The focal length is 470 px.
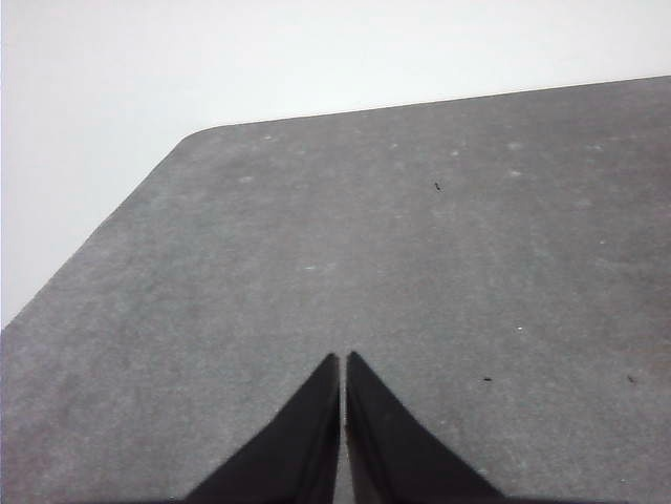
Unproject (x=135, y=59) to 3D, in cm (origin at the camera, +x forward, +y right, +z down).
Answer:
(68.8, -29.8, -27.8)

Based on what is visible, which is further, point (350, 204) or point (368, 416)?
point (350, 204)

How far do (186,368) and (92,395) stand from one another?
0.057 m

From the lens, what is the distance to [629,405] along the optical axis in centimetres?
23.9

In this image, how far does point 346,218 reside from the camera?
439 mm

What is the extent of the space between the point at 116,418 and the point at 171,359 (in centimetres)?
4.8

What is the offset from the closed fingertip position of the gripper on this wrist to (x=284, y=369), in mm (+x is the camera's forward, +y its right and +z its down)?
(167, -37, 41)

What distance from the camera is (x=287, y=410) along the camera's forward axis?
0.093 metres

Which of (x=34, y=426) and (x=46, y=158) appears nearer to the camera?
(x=34, y=426)

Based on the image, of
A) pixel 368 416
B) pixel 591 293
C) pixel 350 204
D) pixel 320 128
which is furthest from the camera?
pixel 320 128

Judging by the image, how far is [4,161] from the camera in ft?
2.501

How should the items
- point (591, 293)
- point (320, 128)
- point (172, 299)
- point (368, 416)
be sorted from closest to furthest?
point (368, 416) → point (591, 293) → point (172, 299) → point (320, 128)

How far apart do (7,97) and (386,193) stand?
620 mm

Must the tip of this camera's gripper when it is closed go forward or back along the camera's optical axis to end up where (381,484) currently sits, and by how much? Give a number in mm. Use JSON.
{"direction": "back", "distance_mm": 47}

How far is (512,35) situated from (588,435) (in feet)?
1.917

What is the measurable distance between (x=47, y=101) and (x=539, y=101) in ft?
2.336

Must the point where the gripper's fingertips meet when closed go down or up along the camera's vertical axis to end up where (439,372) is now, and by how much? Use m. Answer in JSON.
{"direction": "down", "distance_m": 0.039}

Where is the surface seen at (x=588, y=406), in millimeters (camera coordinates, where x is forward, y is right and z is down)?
(241, 124, 78)

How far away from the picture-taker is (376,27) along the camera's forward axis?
25.77 inches

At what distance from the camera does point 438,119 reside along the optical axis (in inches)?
25.11

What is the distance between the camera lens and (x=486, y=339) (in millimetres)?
289

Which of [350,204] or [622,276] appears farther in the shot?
[350,204]

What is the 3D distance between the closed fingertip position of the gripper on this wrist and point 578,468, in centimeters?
15.5

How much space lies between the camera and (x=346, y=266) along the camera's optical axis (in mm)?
374

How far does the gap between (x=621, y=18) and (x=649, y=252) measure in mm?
459

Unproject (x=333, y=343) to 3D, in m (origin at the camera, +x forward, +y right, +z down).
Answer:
(0.303, -0.006, 0.058)

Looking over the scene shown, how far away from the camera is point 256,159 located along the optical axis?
60.1 cm
